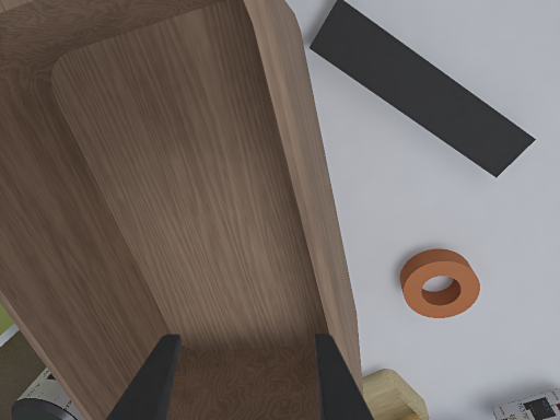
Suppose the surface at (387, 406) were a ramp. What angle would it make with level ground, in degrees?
0
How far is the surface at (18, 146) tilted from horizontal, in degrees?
90
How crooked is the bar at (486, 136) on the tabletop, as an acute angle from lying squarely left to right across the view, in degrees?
31
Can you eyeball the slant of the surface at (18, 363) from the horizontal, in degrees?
90
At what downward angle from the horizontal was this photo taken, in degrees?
63
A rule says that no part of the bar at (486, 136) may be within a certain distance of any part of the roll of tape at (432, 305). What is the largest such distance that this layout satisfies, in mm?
74
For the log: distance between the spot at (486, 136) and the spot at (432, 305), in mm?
150
